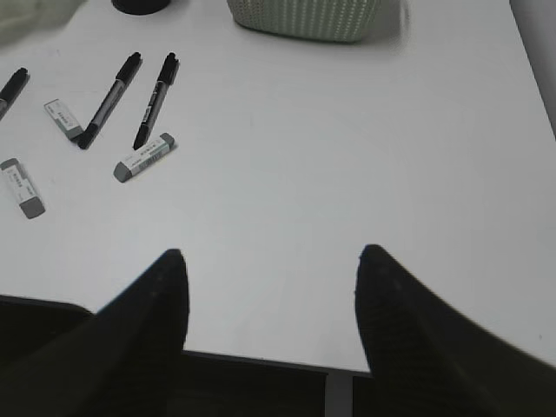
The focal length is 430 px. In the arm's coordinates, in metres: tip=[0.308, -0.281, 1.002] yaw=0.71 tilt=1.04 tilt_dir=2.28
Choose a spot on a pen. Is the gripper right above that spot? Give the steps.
Pen: at (167, 76)
Going straight down, the gripper lands at: (272, 409)
Offset right in the image ≈ -0.107 m
Offset up in the image ≈ 0.313 m
Image right, in the arm's axes = (cos(yaw), sin(yaw)) = (cos(0.71), sin(0.71)) = (0.758, 0.652)
Image up, in the arm's axes = (-sin(yaw), cos(yaw)) = (-0.652, 0.758)
Move = offset right × image right + offset up × image up = -0.107 × (0.758, 0.652) + 0.313 × (-0.652, 0.758) = (-0.285, 0.167) m
Goal = tip + move = (0.308, -0.281) + (-0.285, 0.167) = (0.023, -0.114) m
Length of the move = √((-0.285)² + 0.167²) = 0.330 m
Lined up (within 0.02 m)? 0.330 ≥ 0.02, so no
